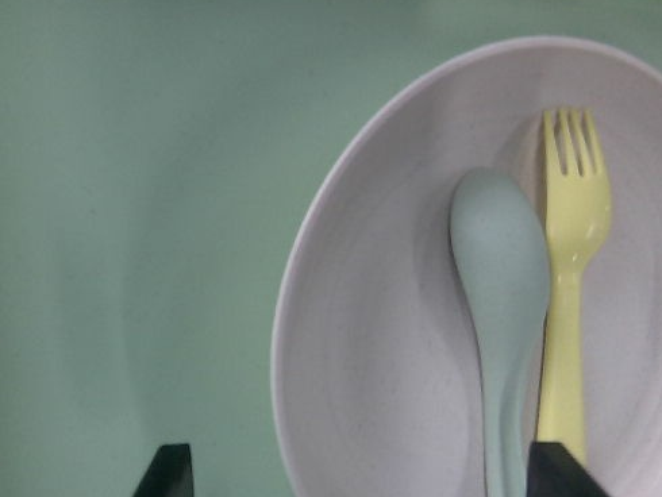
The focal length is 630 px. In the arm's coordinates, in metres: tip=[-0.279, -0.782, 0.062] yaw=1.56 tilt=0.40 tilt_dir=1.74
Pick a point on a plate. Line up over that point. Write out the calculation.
Plate: at (376, 366)
Spot straight below the gripper: (306, 424)
Error right in the image: about 0.026 m
Error up in the image: about 0.014 m
Image right, in the arm's axes = (cos(yaw), sin(yaw)) = (cos(1.56), sin(1.56)) = (0.011, 1.000)
Image up, in the arm's axes = (-sin(yaw), cos(yaw)) = (-1.000, 0.011)
Move = error right * image right + error up * image up = 0.026 * (0.011, 1.000) + 0.014 * (-1.000, 0.011) = (-0.014, 0.026) m
Goal = tip + move = (-0.279, -0.782) + (-0.014, 0.026) = (-0.293, -0.756) m
Distance to move = sqrt((-0.014)^2 + 0.026^2) = 0.030 m
Already lined up (within 0.02 m)? 0.030 >= 0.02, so no
